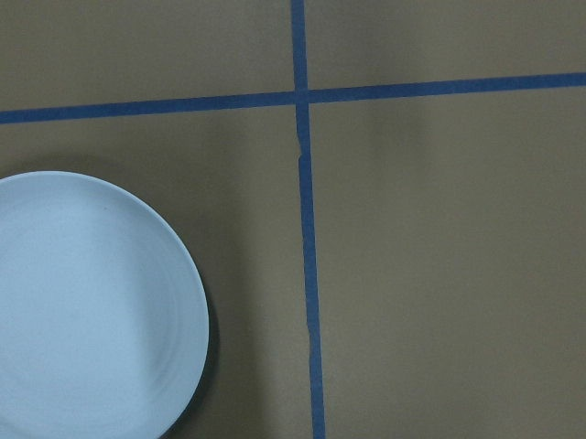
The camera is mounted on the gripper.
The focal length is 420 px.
Let me know the depth of the spot at pixel (80, 51). No need to be exact. Answer in a sentence. -> That's 328 millimeters.
For this image, determine the depth of the spot at pixel (115, 114). No need to be exact. Tell me briefly. -> Close to 331 millimeters.
Estimate the camera's range to the spot at pixel (214, 95). No need to be exact. Answer in a sentence. -> It's roughly 328 millimeters from the lens.
Please tell me the depth of the spot at pixel (251, 246) as seen from the camera. No need to be exact. Answer in a sentence. -> Its depth is about 337 millimeters.
What's the z-distance of the spot at pixel (131, 369) from the camera? No need to be exact. Answer in a sentence. -> I'd estimate 345 millimeters.
